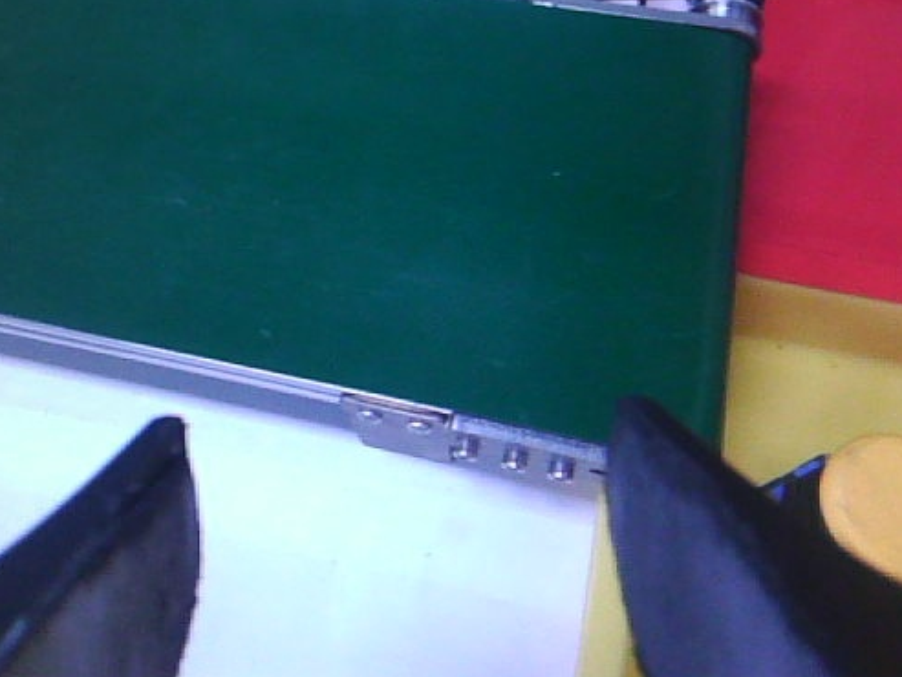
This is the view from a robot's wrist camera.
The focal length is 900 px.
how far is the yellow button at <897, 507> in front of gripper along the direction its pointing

10.4 cm

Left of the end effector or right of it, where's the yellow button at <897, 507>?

Right

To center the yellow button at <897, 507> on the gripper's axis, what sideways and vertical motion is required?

Right by 13.1 cm and down by 8.3 cm

